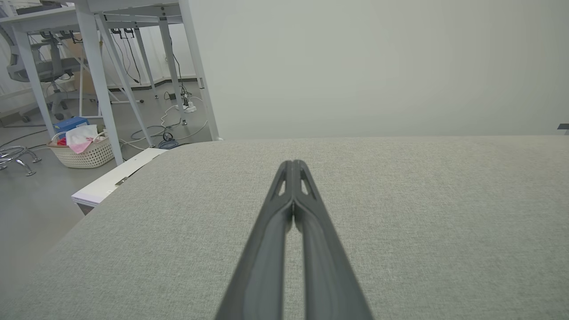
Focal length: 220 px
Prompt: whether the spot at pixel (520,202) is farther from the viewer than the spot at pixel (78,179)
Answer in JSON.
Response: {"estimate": false}

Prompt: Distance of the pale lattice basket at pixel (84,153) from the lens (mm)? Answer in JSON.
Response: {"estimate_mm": 1120}

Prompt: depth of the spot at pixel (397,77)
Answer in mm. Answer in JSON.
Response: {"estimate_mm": 623}

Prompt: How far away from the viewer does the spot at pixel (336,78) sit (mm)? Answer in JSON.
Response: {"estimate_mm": 646}

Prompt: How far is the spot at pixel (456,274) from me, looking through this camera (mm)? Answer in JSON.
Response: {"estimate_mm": 202}

